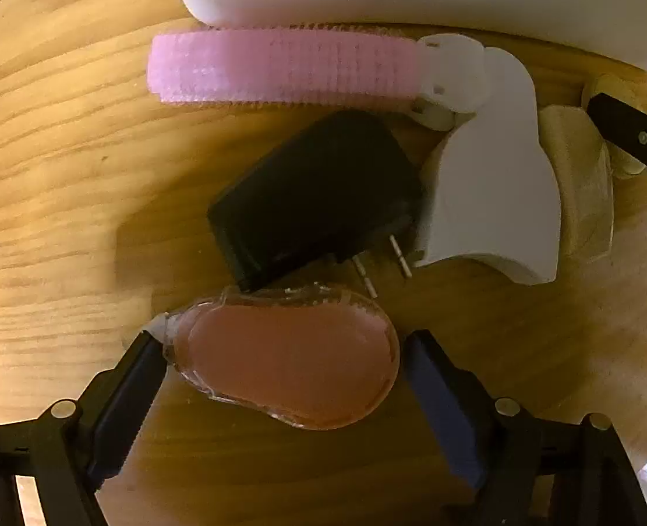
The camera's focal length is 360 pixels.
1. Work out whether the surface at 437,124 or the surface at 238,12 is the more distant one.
surface at 437,124
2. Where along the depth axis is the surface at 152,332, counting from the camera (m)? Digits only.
0.100
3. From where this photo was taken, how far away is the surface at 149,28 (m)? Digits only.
0.099
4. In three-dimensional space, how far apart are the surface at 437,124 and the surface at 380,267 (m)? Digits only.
0.052
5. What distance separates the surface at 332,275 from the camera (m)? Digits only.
0.117
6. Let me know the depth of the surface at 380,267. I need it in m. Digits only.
0.119
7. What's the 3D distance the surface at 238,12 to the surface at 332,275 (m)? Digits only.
0.089
